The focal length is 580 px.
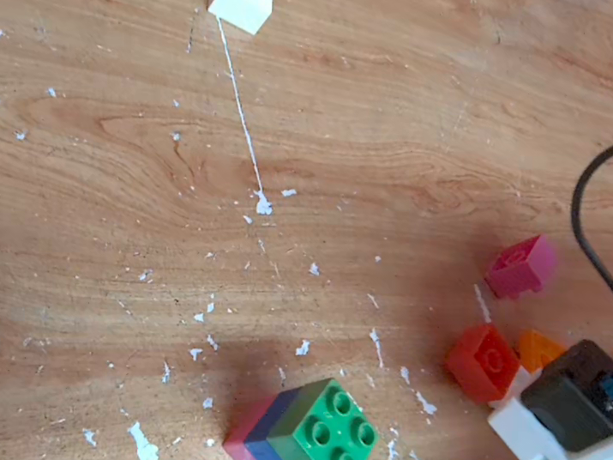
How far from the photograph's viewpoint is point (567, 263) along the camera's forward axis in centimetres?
48.1

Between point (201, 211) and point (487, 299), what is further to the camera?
point (487, 299)

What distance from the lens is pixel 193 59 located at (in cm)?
32.7

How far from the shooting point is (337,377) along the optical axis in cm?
31.2

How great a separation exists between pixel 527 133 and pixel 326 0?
19.7 cm

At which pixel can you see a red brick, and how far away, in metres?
(478, 360), 0.354 metres

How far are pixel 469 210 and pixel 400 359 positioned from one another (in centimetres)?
13.0

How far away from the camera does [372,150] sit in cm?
39.1

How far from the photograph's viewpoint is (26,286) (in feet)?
0.744

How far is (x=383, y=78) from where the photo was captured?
423mm

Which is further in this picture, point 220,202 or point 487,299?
point 487,299

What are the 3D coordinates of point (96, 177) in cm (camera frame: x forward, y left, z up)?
(26.6, 9.9, 2.3)

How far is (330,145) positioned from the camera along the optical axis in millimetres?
370

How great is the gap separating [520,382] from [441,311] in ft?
0.197

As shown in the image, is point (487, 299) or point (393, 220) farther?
point (487, 299)

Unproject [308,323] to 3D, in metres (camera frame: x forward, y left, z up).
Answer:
(0.312, 0.000, -0.047)

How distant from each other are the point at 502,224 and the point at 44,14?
32.7 cm

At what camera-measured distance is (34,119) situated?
0.257 m

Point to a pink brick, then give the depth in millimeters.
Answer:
(521, 266), 399 millimeters
